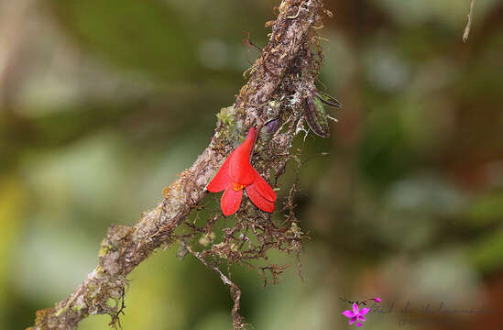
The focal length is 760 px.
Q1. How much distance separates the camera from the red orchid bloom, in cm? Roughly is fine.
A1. 29

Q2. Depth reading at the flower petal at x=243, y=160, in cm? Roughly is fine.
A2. 29

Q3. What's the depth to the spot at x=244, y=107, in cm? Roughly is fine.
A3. 30

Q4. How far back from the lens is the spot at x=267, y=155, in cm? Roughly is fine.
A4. 31

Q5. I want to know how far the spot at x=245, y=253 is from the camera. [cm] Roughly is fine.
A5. 33

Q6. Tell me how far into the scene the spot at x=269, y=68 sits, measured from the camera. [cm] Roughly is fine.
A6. 29

